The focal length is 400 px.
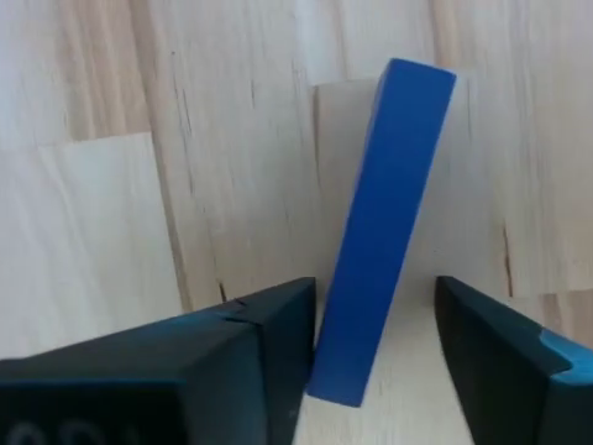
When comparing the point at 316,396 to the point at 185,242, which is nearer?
the point at 316,396

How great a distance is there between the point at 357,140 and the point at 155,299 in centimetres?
7.3

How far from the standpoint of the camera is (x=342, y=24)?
10.1 centimetres

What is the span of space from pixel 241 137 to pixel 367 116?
34mm

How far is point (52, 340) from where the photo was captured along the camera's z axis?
12.7cm

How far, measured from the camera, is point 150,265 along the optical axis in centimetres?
11.9

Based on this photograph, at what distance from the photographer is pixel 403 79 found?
79mm

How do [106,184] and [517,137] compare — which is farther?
[106,184]

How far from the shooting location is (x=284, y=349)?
0.229 ft

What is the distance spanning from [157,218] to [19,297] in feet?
0.165

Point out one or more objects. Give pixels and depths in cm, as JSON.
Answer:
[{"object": "dark blue oblong block", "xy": [381, 223], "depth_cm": 8.5}]

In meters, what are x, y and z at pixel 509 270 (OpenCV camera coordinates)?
(0.057, 0.013, 0.102)

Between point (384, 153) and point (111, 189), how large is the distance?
7.8 cm

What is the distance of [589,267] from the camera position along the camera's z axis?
0.098 m

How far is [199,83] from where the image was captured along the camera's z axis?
0.109m

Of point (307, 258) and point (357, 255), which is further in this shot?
point (307, 258)

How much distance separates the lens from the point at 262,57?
0.105m

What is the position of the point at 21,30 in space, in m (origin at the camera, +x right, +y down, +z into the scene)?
(-0.073, -0.051, 0.115)
